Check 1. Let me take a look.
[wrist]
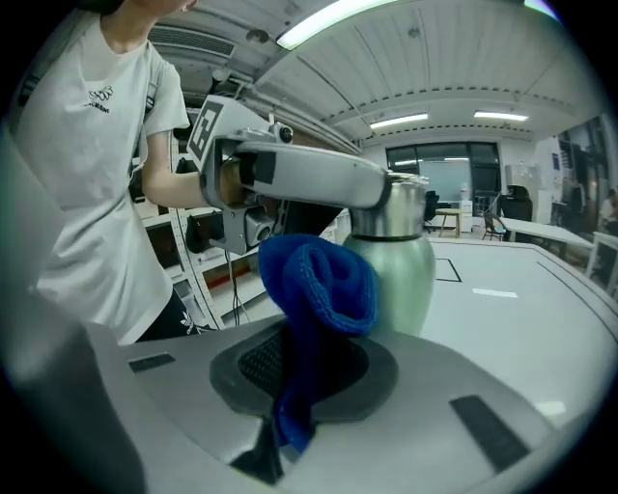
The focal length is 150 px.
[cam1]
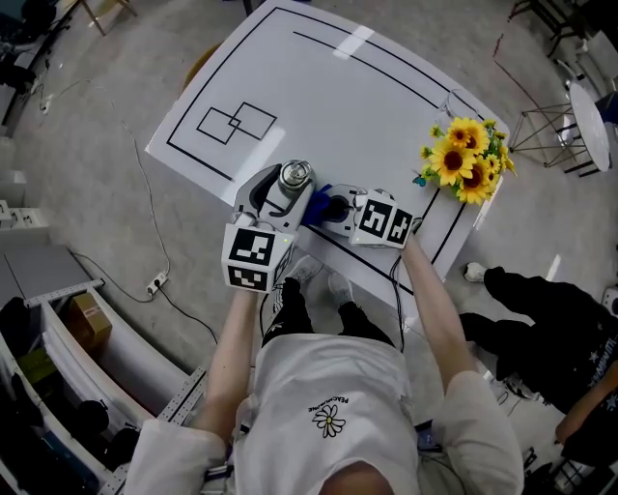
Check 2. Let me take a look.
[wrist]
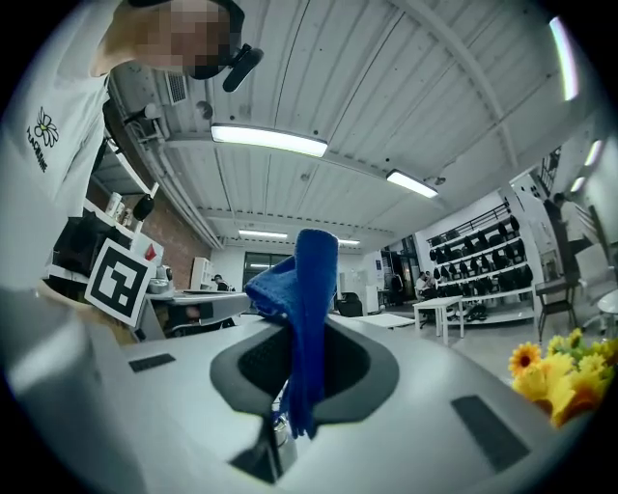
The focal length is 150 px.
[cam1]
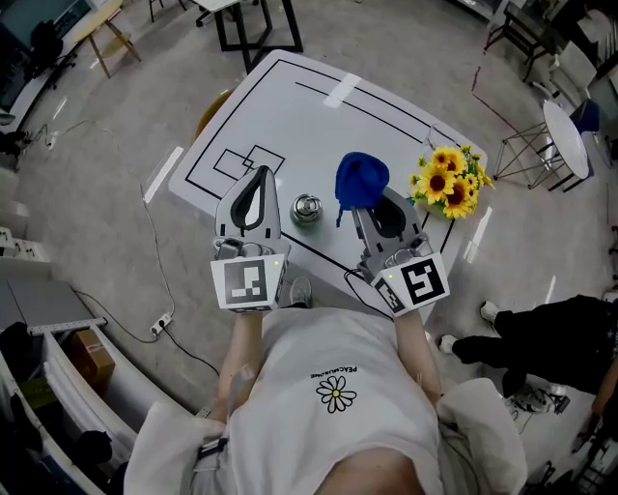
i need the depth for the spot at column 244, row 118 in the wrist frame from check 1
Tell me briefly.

I'd say 0.09 m.

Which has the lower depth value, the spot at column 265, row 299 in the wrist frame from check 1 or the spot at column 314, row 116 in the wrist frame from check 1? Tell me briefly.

The spot at column 265, row 299 in the wrist frame from check 1, I think.

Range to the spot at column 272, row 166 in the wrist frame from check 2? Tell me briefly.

2.04 m.

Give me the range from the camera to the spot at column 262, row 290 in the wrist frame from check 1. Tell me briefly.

The depth is 1.38 m.

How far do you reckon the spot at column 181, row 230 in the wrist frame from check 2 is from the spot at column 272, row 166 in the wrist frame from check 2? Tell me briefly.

Somewhere around 2.36 m.

